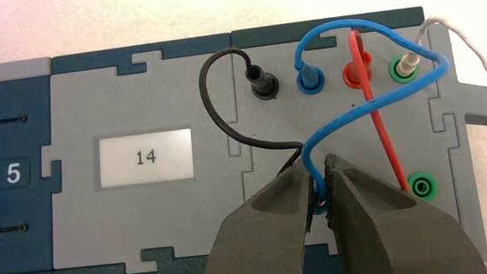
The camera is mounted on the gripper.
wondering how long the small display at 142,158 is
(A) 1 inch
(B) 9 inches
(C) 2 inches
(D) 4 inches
C
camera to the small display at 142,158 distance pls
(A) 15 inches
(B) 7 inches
B
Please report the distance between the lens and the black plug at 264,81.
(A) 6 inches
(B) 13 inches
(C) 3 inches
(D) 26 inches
A
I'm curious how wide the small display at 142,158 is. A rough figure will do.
1 inch
